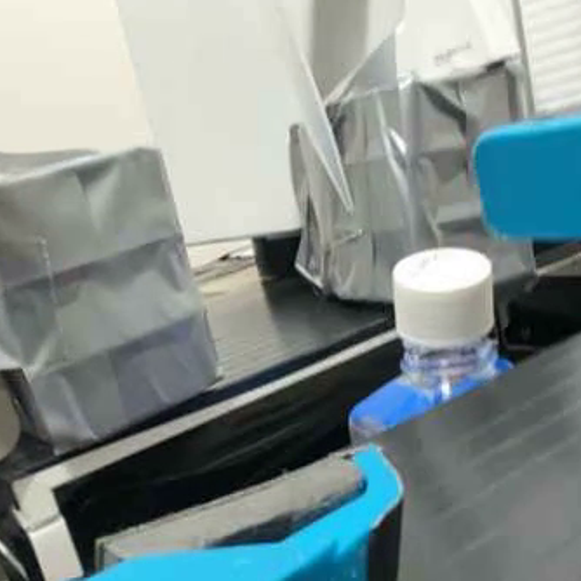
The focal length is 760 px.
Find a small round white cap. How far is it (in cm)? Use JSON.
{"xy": [442, 286], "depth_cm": 30.3}
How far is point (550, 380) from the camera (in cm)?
27.0
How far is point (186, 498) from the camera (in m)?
0.37
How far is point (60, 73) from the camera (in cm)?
104.7
